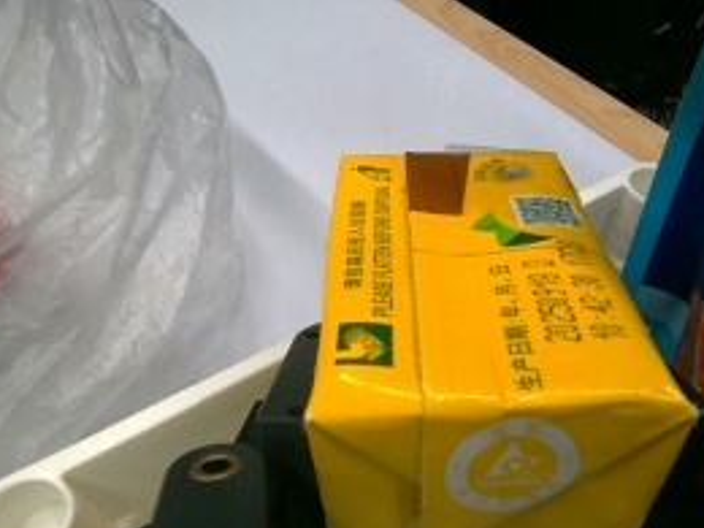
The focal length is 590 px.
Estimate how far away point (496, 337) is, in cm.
7.1
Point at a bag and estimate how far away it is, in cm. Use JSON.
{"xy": [41, 277], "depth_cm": 13.6}
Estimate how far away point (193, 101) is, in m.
0.19
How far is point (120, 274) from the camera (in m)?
0.15
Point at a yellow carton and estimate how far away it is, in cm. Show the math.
Location: (502, 412)
Edges: (312, 399), (686, 399)
Span in the image = 686 - 312 = 374 px
True span ~ 4.2 cm
Depth = focal length * true span / span in the image = 590 * 4.2 / 374 = 6.6 cm
